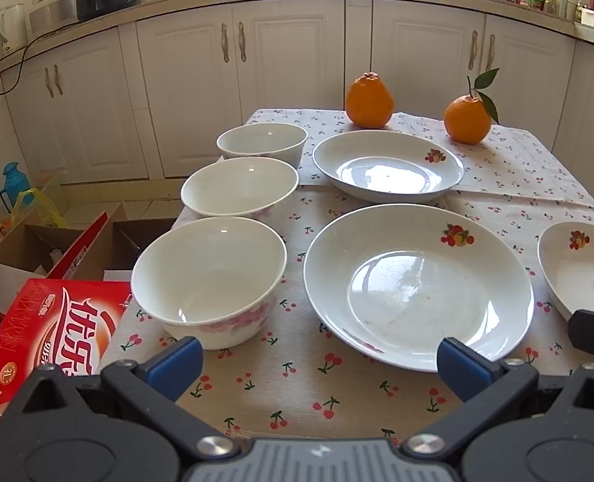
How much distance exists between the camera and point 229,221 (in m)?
0.284

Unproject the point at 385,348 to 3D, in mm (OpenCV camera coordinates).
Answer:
(60, 73, 234)

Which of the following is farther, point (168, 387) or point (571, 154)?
point (571, 154)

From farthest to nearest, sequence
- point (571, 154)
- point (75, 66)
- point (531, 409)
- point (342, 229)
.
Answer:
point (75, 66)
point (571, 154)
point (342, 229)
point (531, 409)

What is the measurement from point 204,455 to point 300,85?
124.2 centimetres

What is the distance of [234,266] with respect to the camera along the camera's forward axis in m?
0.284

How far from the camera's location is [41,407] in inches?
2.69

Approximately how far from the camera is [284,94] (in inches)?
46.64

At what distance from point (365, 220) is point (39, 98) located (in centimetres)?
167.3

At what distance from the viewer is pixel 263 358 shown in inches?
9.48

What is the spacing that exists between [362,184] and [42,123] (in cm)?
164.0

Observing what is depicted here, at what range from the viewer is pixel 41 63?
1.125 meters

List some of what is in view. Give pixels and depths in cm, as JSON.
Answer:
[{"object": "red carton", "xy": [35, 341], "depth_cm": 42.0}]

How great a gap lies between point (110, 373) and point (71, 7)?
5.590 ft

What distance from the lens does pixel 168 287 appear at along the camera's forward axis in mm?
261

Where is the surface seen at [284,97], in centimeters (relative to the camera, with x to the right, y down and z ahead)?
(-4.8, -50.3, 119.0)

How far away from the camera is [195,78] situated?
46.18 inches
